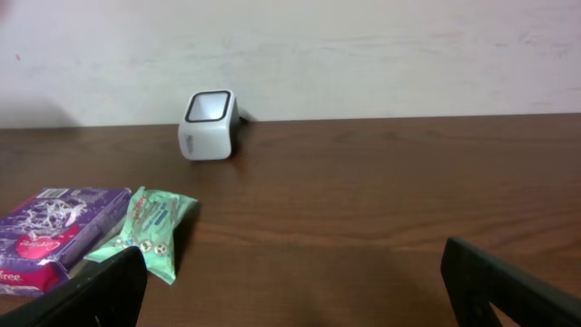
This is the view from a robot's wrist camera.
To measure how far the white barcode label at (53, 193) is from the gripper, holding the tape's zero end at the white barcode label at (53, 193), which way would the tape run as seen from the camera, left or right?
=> right
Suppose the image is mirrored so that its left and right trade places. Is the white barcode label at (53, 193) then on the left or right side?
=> right
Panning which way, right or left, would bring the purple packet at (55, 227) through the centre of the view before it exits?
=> left
